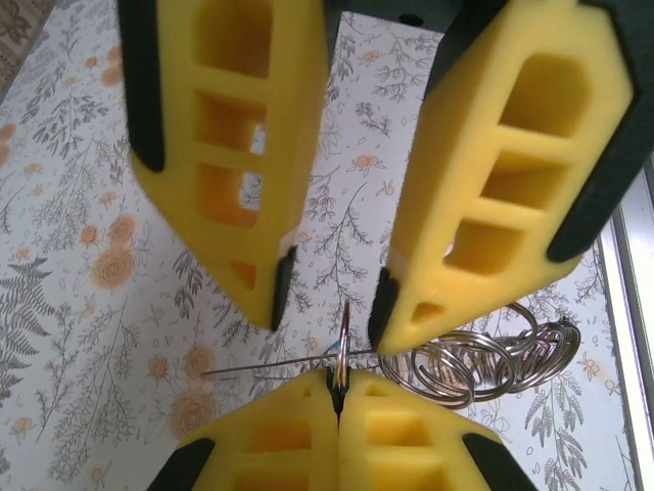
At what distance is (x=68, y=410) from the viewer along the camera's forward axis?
341 millimetres

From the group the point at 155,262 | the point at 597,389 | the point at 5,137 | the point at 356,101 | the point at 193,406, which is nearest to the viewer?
the point at 597,389

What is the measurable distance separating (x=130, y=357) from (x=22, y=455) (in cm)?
11.5

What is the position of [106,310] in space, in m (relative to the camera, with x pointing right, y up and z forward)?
(-0.212, -0.061, 0.374)

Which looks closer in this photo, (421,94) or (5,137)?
(421,94)

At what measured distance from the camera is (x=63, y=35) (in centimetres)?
57.9

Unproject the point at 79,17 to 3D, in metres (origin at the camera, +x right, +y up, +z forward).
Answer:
(-0.376, 0.341, 0.590)

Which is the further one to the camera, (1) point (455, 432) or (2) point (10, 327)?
(2) point (10, 327)

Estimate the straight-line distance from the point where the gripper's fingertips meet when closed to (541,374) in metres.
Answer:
0.236

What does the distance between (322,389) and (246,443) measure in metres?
0.020

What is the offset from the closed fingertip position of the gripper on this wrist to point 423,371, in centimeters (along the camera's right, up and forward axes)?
(6.5, -5.6, 19.2)

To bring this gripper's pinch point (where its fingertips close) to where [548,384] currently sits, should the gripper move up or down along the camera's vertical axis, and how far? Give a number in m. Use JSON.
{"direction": "down", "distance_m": 0.062}

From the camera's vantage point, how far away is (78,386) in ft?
1.143

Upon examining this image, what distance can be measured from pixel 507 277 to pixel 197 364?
1.044ft

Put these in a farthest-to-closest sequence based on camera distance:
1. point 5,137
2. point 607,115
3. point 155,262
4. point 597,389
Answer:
point 5,137
point 155,262
point 597,389
point 607,115

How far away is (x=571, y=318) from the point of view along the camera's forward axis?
0.948ft

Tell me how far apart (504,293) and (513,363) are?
0.784 ft

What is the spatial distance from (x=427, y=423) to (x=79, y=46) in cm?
69.3

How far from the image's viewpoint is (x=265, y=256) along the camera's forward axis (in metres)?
0.067

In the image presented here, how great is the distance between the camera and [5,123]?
0.524 meters

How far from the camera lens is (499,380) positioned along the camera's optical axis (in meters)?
0.279

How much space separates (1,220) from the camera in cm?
45.1

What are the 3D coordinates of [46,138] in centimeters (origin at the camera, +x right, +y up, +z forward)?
(-35.6, 13.5, 49.4)

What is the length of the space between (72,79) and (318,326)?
0.492 m

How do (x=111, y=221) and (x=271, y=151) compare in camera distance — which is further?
(x=111, y=221)

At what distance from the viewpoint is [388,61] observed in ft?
1.400

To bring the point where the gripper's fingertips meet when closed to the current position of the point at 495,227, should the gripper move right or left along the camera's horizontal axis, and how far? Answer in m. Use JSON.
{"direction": "right", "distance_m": 0.026}
